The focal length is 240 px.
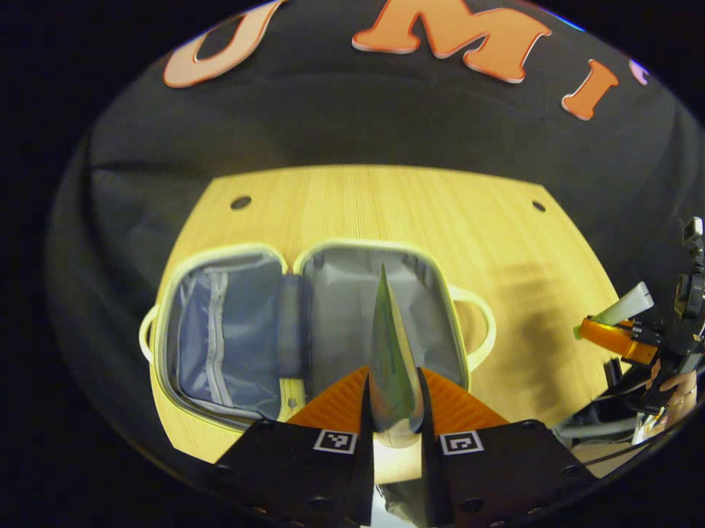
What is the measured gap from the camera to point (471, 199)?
57.4cm

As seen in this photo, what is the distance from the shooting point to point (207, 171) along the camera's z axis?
1.775 feet

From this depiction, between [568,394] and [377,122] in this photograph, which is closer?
[568,394]

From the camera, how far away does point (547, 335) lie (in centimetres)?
32.4

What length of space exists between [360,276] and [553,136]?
2.456 feet

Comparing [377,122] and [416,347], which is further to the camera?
[377,122]

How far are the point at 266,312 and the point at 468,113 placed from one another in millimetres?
648

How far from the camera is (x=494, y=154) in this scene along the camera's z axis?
0.533m

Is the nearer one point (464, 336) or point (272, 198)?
point (464, 336)

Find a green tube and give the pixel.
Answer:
[389, 352]

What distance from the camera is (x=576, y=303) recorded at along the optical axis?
0.363 m

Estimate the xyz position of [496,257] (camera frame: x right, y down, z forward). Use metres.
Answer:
(0.317, -0.019, 0.452)

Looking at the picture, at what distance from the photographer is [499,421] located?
6.4 cm

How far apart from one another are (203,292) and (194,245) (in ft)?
0.609

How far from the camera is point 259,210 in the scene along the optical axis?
1.728 ft

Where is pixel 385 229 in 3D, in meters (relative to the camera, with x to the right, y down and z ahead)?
(0.068, -0.085, 0.493)

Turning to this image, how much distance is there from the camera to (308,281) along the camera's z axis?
36.9cm

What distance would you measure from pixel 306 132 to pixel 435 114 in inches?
12.31
